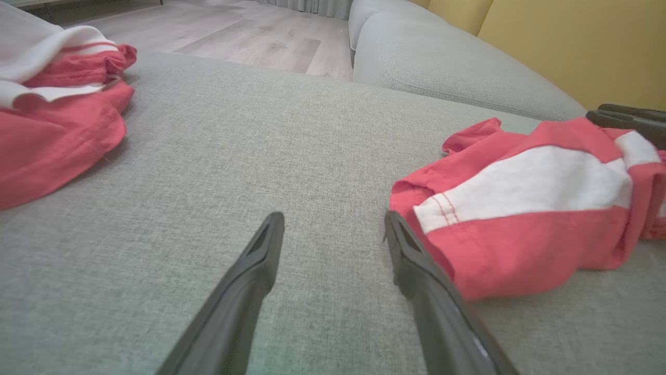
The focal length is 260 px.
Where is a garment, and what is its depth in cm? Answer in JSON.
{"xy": [533, 207], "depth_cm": 12.0}
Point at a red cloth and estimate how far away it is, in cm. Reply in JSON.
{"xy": [61, 133], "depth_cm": 13.6}
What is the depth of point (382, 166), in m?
0.190
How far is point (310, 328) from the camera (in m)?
0.108
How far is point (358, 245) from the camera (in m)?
0.139
